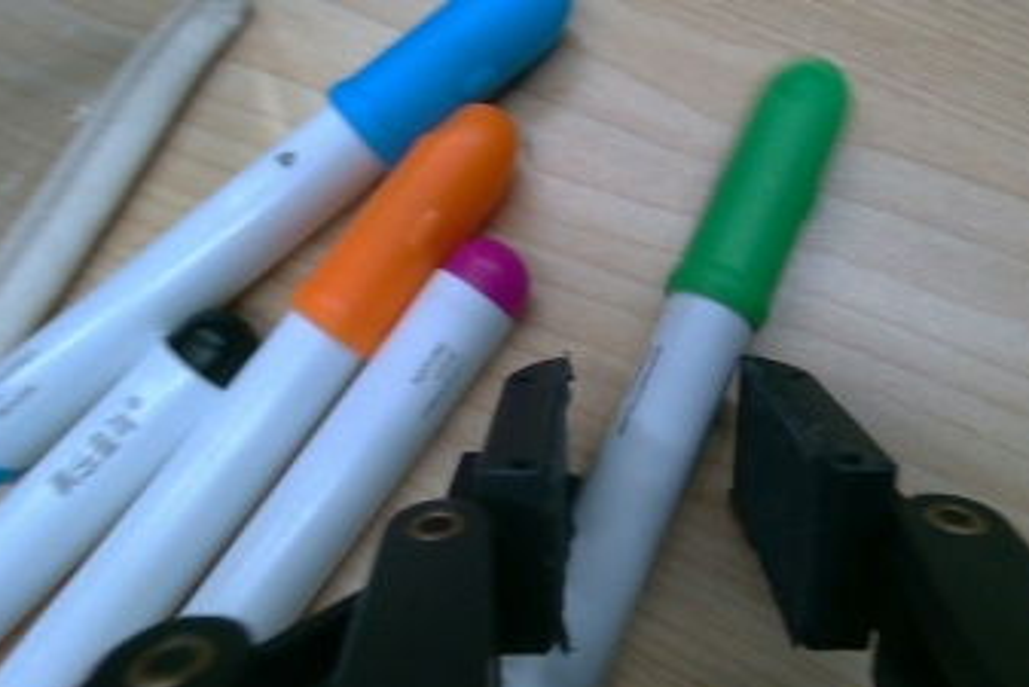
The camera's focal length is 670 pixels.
distance camera the green marker
A rough figure will do. -> About 11 centimeters.
What's the depth to the magenta cap? A rough figure will do. -> About 11 centimeters.
